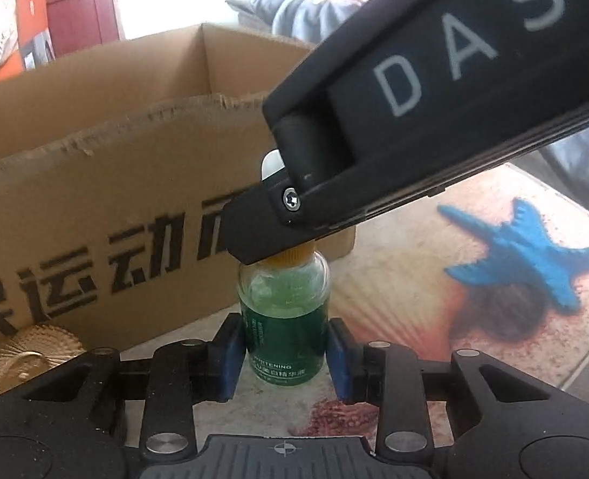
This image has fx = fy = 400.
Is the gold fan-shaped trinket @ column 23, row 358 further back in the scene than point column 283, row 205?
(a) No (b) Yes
b
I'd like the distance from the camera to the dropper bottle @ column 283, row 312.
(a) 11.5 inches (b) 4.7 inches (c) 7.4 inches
b
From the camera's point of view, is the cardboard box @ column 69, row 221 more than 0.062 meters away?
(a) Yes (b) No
a
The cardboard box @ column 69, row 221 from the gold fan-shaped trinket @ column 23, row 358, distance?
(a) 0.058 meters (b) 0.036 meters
a
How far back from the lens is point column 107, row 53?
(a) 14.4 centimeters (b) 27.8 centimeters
b
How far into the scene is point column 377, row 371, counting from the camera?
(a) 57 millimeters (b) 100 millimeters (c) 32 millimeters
b
